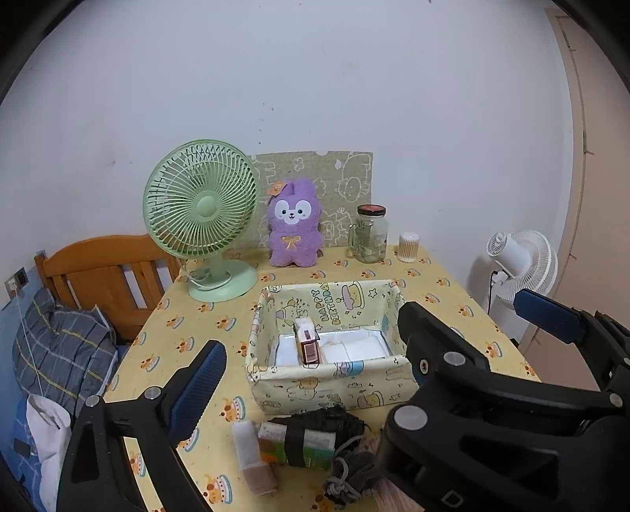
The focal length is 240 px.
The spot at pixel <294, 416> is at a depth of 240 mm.
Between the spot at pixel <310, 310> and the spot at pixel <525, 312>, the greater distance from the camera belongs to the spot at pixel <310, 310>.
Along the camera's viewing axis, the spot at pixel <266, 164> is 592 mm out.
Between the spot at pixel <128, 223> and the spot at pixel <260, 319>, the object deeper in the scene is the spot at pixel <128, 223>.
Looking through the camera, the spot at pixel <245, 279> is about 539 mm away.
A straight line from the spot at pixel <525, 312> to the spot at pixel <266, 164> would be 636 mm long.
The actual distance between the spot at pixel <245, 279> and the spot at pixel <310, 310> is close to 240 mm.
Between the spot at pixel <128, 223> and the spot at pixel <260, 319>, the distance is 667 mm.
